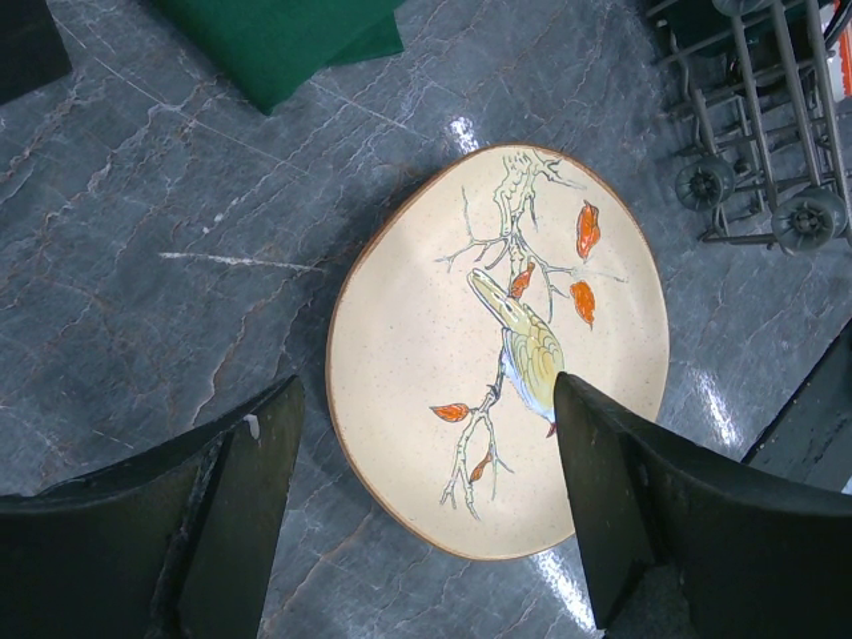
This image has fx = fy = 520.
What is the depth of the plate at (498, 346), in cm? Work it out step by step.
True size ≈ 19.5 cm
Edges: (385, 507), (611, 191)
Size in pixels = √((611 - 385)² + (507 - 191)²) = 388 px
Distance from the camera = focal length × true size / size in pixels = 520 × 19.5 / 388 = 26.1 cm
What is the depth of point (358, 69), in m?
0.237
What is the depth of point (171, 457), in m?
0.089
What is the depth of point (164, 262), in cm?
20.4
